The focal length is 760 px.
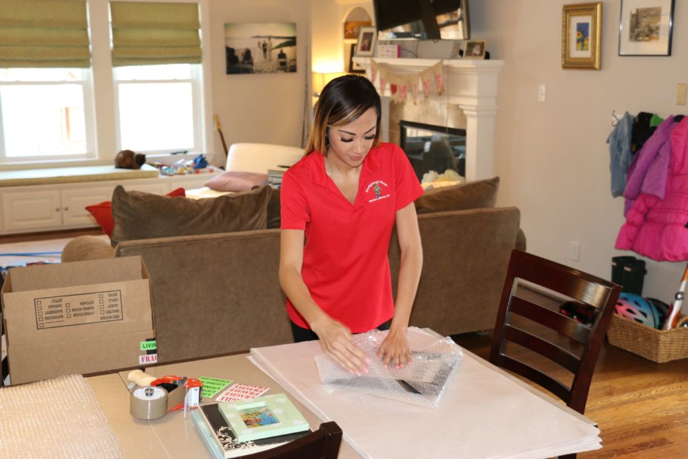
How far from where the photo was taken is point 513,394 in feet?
5.51

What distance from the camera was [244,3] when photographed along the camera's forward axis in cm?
757

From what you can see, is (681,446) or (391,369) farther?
(681,446)

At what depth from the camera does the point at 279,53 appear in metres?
7.86

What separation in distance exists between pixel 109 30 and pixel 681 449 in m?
6.01

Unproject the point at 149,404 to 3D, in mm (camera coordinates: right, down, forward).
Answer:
(-396, 357, 1550)

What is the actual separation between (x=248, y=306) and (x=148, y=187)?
148 inches

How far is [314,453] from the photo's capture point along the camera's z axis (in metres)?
1.13

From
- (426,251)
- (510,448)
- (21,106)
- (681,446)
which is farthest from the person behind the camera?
(21,106)

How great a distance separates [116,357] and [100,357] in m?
0.04

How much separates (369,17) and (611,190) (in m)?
3.82

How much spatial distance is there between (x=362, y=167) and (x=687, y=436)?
6.40 feet

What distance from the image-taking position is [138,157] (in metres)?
7.00

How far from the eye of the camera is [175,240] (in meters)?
3.27

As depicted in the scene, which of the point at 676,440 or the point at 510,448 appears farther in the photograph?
the point at 676,440

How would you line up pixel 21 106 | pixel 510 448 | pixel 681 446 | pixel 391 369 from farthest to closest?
pixel 21 106
pixel 681 446
pixel 391 369
pixel 510 448

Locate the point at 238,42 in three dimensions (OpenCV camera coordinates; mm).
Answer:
(-1050, -1871, 7598)

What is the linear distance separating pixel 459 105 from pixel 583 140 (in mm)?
1198

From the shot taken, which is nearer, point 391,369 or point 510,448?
point 510,448

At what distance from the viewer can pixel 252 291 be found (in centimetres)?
346

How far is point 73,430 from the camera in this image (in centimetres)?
148

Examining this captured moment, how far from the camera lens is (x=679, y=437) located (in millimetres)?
3045

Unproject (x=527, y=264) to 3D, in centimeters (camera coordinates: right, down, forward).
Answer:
(50, 10, 208)
